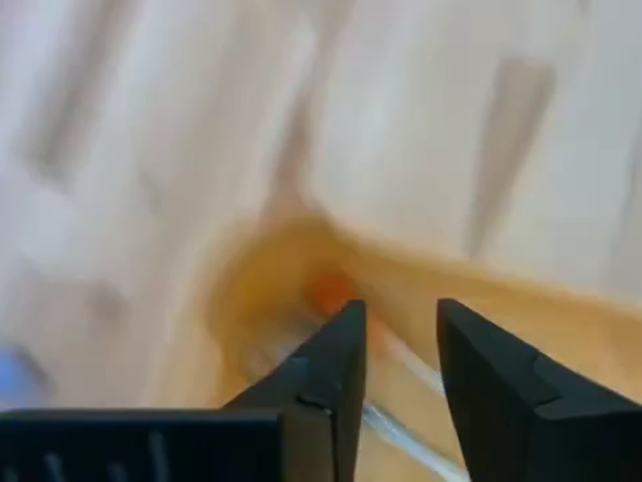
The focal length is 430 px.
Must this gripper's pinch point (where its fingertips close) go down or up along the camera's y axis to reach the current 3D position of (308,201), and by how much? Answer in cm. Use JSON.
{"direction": "up", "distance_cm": 3.9}

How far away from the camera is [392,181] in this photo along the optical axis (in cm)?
21.0

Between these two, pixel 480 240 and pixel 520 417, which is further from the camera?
pixel 480 240

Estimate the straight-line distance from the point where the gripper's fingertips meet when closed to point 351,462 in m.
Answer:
0.04

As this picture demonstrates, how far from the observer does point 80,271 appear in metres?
0.20

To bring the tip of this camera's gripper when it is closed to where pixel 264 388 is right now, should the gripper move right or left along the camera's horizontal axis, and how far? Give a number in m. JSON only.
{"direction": "left", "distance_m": 0.030}

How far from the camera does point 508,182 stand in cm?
21.2

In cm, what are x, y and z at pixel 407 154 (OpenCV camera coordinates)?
(4.3, -4.3, 21.1)

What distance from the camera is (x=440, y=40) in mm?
216

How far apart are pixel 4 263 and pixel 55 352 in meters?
0.04

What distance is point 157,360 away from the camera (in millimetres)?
201

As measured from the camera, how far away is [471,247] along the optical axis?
0.686ft

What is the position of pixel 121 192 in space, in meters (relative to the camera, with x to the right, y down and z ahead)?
(-0.090, -0.022, 0.206)

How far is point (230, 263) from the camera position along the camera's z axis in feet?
0.67

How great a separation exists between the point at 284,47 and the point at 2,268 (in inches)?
6.34

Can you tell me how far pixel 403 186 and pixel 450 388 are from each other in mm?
134

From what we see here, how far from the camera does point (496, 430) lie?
67 millimetres

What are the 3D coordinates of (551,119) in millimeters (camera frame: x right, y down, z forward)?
(121, -63, 215)

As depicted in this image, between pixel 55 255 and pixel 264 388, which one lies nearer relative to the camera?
pixel 264 388

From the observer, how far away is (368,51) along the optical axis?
21.5 cm

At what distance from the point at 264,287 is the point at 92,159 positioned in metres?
0.10

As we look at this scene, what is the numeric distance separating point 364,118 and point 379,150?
1.7 cm

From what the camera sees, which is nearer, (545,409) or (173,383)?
(545,409)

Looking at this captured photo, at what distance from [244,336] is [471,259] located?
115 mm

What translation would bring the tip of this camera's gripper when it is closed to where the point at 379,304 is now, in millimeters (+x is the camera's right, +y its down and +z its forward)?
(6, 10, 93)
